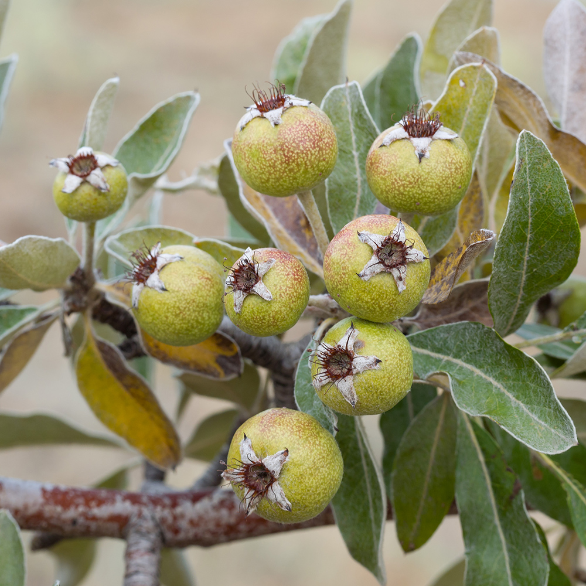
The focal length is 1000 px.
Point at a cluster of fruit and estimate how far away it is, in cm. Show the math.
Position in the image: (280, 282)
Edges: (271, 519), (315, 106)
Apparent span = √((315 - 271)² + (519 - 106)²) = 415 px
Actual span ≈ 8.5 cm
Distance = focal length × actual span / apparent span = 1000 × 8.5 / 415 = 20.5 cm
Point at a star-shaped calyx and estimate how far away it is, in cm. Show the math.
Position in the image: (258, 477)
Edges: (240, 442), (289, 511)
Apparent span = √((289 - 240)² + (511 - 442)²) = 85 px
Actual span ≈ 1.7 cm
Distance = focal length × actual span / apparent span = 1000 × 1.7 / 85 = 20.0 cm
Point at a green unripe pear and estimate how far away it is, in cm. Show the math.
Position in the image: (284, 466)
Edges: (236, 432), (331, 498)
Apparent span = √((331 - 236)² + (498 - 432)²) = 116 px
Actual span ≈ 2.4 cm
Distance = focal length × actual span / apparent span = 1000 × 2.4 / 116 = 20.7 cm
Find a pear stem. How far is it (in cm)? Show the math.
Position in the image: (314, 219)
Edges: (303, 191), (324, 254)
Apparent span = √((324 - 303)² + (254 - 191)²) = 66 px
Actual span ≈ 1.5 cm
Distance = focal length × actual span / apparent span = 1000 × 1.5 / 66 = 22.7 cm
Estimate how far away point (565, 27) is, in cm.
28.6
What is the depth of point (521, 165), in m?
0.21
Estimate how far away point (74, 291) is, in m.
0.27
